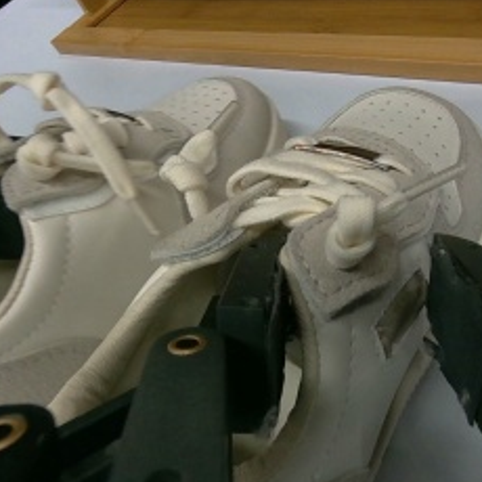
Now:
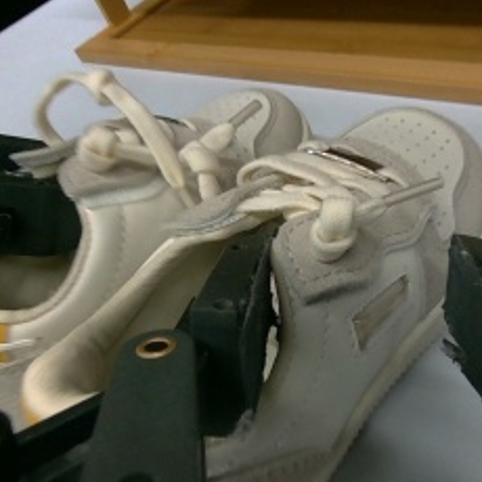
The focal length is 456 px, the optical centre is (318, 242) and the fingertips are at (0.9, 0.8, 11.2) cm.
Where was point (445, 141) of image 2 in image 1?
[437, 119]
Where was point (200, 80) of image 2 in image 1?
[178, 68]
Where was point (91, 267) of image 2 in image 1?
[32, 281]
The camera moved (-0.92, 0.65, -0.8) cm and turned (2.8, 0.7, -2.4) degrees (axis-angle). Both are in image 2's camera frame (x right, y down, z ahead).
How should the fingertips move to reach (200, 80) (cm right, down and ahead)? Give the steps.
In image 1: (178, 68)
Lens distortion: small
With the camera's turn undone = (178, 68) rotated by (-2.8, -0.7, 2.4) degrees = (181, 87)
Disparity in x = 181 - 200 = -19 px
Pixels from centre = 181 - 318 = -137 px
Depth = (focal length · move right - pixels from centre · move ahead) / disparity = (456 · (-0.92) - (-137) · (-0.8)) / (-19) = (-419.52 - 109.6) / (-19) = -529.12 / (-19) = 27.8 cm
Right of the camera = (x - centre x) · depth / focal length = (200 - 318) · 27.8 / 456 = -7.2 cm
Down from the camera = (y - centre y) · depth / focal length = (80 - 242) · 27.8 / 456 = -9.9 cm
From the fingertips = (right, down, depth) - fingertips = (-7.2, -9.9, 27.8) - (0.9, 0.8, 11.2) = (-8.1, -10.7, 16.6) cm
Would the fingertips close on that exact spot? no
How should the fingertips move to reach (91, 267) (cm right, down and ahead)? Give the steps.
In image 1: (32, 281)
Lens distortion: small
With the camera's turn undone = (32, 281) rotated by (-2.8, -0.7, 2.4) degrees = (21, 292)
Disparity in x = 21 - 91 = -70 px
Pixels from centre = 21 - 318 = -297 px
Depth = (focal length · move right - pixels from centre · move ahead) / disparity = (456 · (-0.92) - (-297) · (-0.8)) / (-70) = (-419.52 - 237.6) / (-70) = -657.12 / (-70) = 9.4 cm
Right of the camera = (x - centre x) · depth / focal length = (91 - 318) · 9.4 / 456 = -4.7 cm
Down from the camera = (y - centre y) · depth / focal length = (267 - 242) · 9.4 / 456 = 0.5 cm
From the fingertips = (right, down, depth) - fingertips = (-4.7, 0.5, 9.4) - (0.9, 0.8, 11.2) = (-5.6, -0.3, -1.8) cm
Would the fingertips close on that exact spot? no
